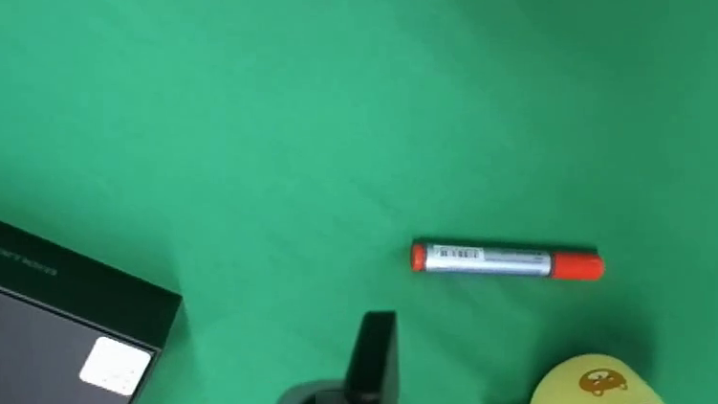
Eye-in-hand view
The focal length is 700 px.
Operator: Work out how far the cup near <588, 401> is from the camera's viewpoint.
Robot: 0.411m.
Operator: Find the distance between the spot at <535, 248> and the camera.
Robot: 0.452m.
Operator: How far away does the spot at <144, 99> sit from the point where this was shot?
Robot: 0.408m.
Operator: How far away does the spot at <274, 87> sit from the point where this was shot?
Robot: 0.412m.
